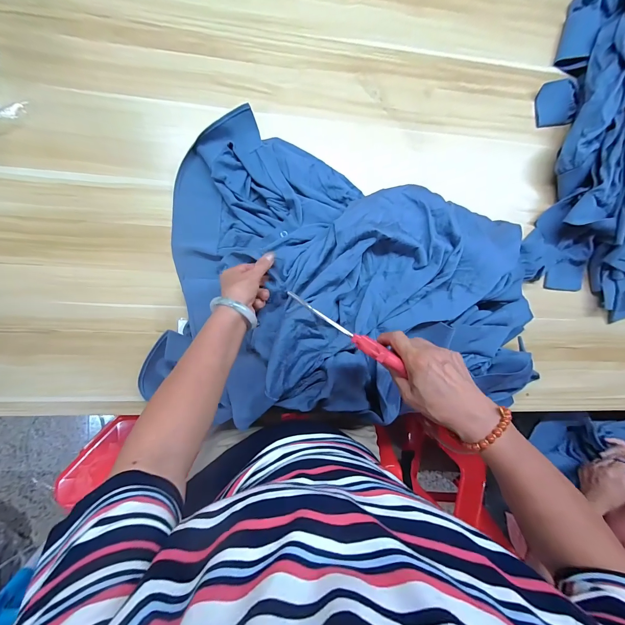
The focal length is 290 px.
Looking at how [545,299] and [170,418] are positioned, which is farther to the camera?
[545,299]

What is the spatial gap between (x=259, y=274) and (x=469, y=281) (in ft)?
1.15

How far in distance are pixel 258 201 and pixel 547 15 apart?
0.67m

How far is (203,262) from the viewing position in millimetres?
510

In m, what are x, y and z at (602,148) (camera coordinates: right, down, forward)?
(0.531, -0.300, 0.535)

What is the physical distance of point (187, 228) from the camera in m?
0.51

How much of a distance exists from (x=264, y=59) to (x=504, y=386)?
0.72 meters

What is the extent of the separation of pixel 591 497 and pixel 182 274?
35.63 inches

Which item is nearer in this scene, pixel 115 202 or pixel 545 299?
pixel 115 202

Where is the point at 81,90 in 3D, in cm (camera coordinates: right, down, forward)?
(-39.1, -37.6, 49.5)

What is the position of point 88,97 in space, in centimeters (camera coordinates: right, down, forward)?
(-37.9, -36.3, 49.5)

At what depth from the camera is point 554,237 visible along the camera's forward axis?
1.913ft

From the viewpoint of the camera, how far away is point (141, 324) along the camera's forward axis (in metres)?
0.53

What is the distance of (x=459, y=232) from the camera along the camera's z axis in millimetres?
481

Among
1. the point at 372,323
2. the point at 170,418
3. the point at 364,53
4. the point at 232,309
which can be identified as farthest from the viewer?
the point at 364,53

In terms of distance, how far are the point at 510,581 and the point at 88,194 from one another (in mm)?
729

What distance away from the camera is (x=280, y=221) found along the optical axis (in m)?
0.52

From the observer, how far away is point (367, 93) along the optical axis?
0.54 m

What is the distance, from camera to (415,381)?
1.084 feet

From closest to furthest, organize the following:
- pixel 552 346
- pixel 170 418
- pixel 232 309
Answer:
pixel 170 418 < pixel 232 309 < pixel 552 346

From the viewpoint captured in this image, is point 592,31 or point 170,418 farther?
point 592,31

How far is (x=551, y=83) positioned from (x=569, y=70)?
0.06 metres

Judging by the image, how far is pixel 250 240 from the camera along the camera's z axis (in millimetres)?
522
